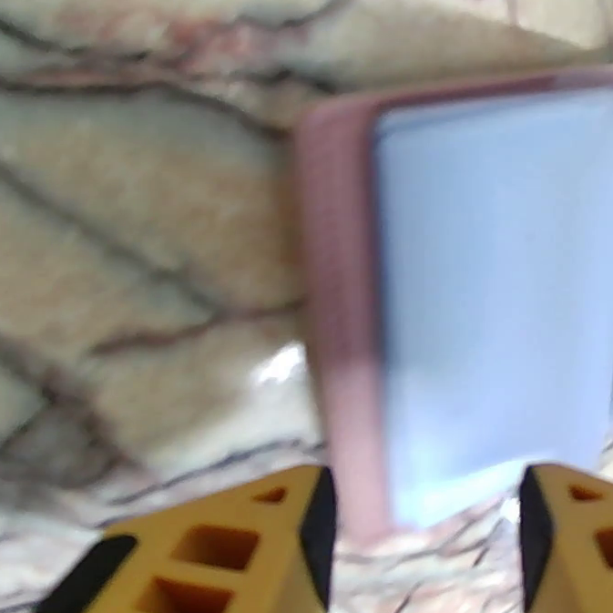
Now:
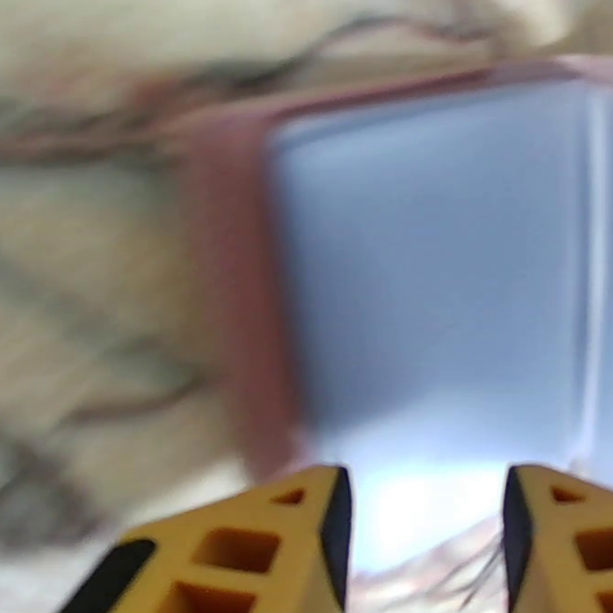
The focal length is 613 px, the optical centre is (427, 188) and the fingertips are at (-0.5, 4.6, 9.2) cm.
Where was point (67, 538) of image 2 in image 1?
[85, 481]
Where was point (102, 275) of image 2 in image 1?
[134, 207]
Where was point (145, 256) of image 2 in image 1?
[176, 189]
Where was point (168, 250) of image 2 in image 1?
[198, 184]
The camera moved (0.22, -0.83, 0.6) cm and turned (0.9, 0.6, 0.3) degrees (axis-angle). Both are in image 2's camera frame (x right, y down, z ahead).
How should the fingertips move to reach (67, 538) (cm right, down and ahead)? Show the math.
Same point in image 1: (85, 481)
Lens distortion: too large to triangulate
Depth ≈ 7.9 cm
Right of the camera ≈ -6.4 cm
Down from the camera ≈ 6.3 cm
From the fingertips = (right, down, depth) − fingertips = (-6.4, 6.3, 7.9) − (-0.5, 4.6, 9.2) = (-5.9, 1.7, -1.3) cm
Would the fingertips close on that exact spot? no
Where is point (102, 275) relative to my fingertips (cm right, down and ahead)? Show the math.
Same point in image 1: (134, 207)
Lens distortion: too large to triangulate
Depth ≈ 8.0 cm
Right of the camera ≈ -4.8 cm
Down from the camera ≈ 1.3 cm
From the fingertips = (right, down, depth) − fingertips = (-4.8, 1.3, 8.0) − (-0.5, 4.6, 9.2) = (-4.3, -3.3, -1.2) cm
Would the fingertips close on that exact spot? no
